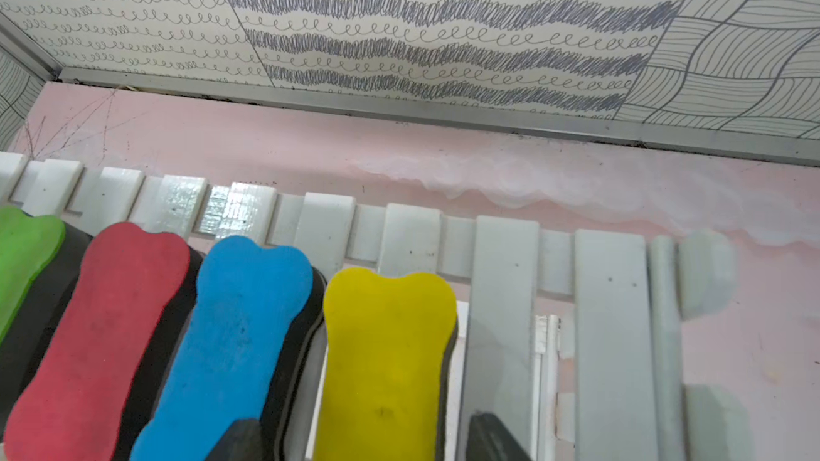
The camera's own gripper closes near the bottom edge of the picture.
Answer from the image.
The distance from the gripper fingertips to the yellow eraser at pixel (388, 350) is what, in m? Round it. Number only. 0.02
